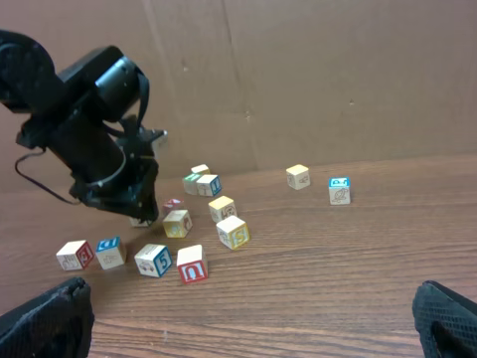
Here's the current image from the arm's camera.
Input: If a vertical line is drawn on the image halfway between the cream cube at (234, 232) and the blue-faced cube at (339, 183), is the blue-faced cube at (339, 183) to its left or right?
Output: Right
Input: To close the gap between the blue-faced cube at (339, 183) and the cream cube at (234, 232) by moving only the cream cube at (234, 232), which way should the arm slide it in the image, right or left?
Output: Right
